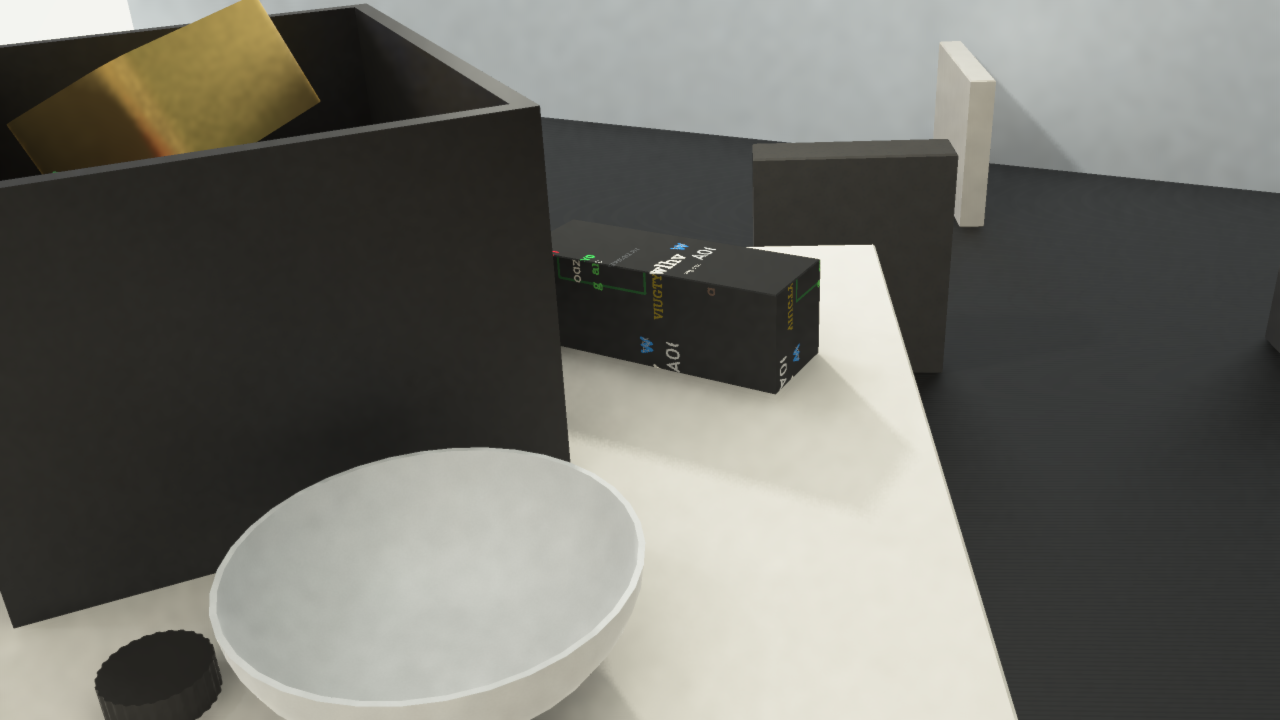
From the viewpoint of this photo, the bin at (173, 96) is 28 inches away.
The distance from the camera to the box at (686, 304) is 31 inches.
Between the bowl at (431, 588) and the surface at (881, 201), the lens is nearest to the bowl at (431, 588).
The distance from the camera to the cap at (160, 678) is 20 inches.
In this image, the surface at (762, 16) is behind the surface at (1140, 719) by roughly 98 inches.
